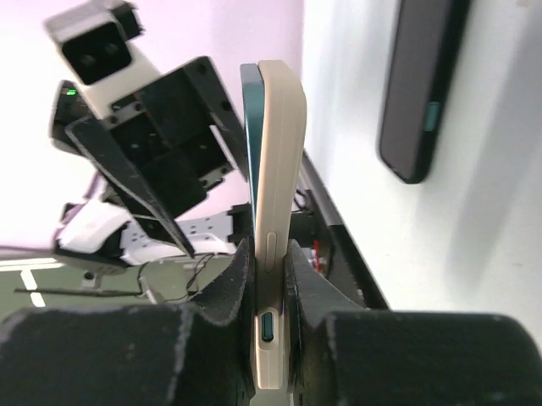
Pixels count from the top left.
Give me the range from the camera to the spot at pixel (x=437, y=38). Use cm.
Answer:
20.1 cm.
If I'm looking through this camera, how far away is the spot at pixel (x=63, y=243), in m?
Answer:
0.499 m.
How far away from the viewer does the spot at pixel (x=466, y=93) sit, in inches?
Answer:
7.7 in.
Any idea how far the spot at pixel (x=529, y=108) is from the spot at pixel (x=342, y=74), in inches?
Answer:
12.3 in.
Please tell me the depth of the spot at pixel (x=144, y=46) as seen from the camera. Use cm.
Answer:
70.1 cm.
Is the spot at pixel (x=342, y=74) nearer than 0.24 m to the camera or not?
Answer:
No.
